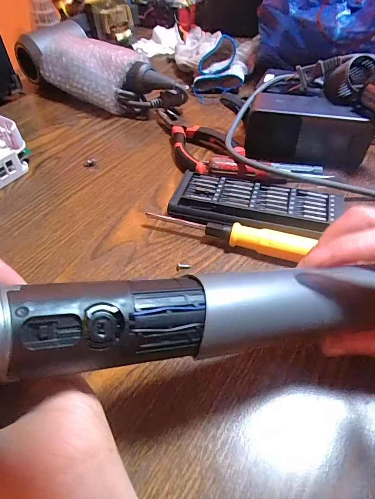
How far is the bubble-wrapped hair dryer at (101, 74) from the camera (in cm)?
46.6
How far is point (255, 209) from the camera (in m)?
0.297
